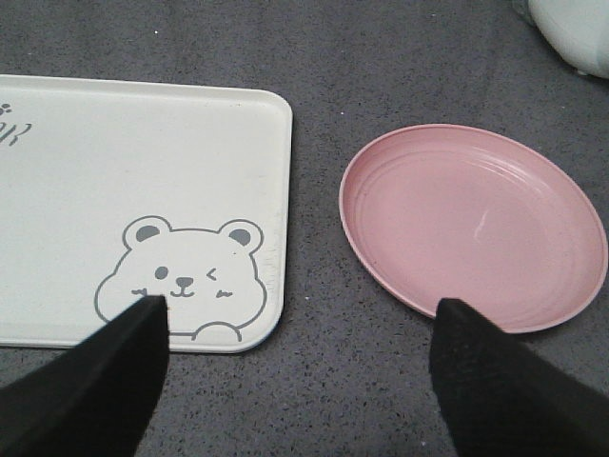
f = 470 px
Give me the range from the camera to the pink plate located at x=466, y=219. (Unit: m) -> about 0.380 m
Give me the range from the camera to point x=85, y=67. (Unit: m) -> about 0.492 m
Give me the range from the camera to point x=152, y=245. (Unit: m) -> about 0.350 m
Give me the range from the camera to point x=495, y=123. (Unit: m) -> about 0.469 m
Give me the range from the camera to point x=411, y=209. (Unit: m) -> about 0.383 m
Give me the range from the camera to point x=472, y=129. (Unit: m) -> about 0.417 m
